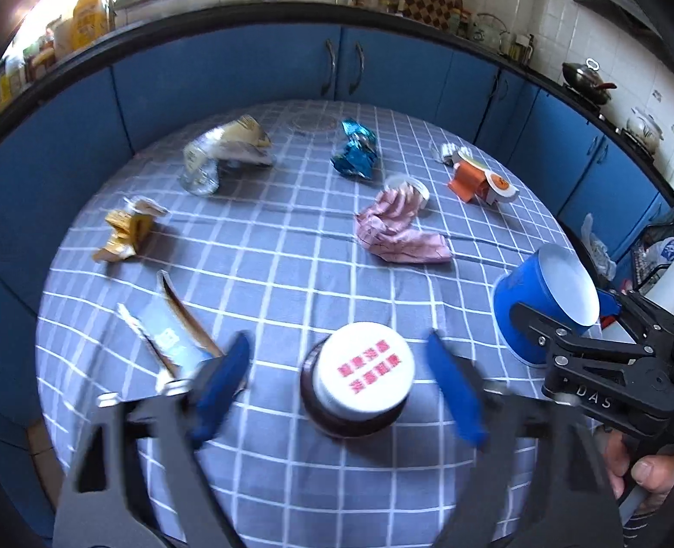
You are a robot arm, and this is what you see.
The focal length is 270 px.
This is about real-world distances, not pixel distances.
Question: Let me check the distance from the spot at pixel [330, 59] to the spot at pixel [364, 42]. Answer in a sentence.
Answer: In the real scene, the spot at pixel [330, 59] and the spot at pixel [364, 42] are separated by 0.089 m, point to point.

Question: For the spot at pixel [330, 59] and the spot at pixel [308, 190], how much farther from the camera is the first? Answer in a sentence.
Answer: The distance from the camera to the spot at pixel [330, 59] exceeds that to the spot at pixel [308, 190] by 0.124 m.

Question: So how far away from us is the spot at pixel [336, 229] in this picture? Answer in a sentence.
Answer: Measured from the camera, the spot at pixel [336, 229] is 0.202 m away.

